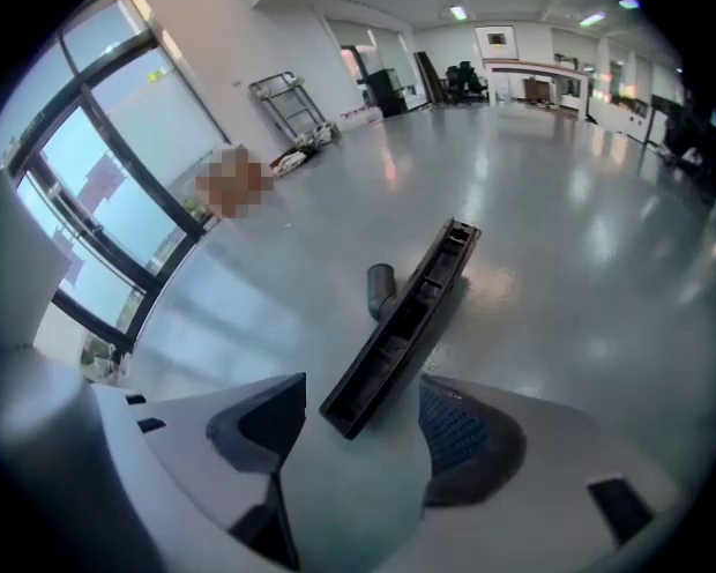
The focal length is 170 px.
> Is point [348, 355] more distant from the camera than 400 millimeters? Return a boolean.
False
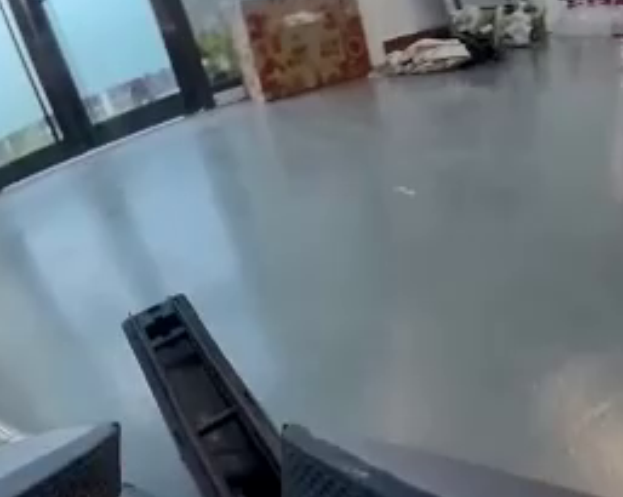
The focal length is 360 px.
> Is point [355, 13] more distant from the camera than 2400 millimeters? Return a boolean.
False
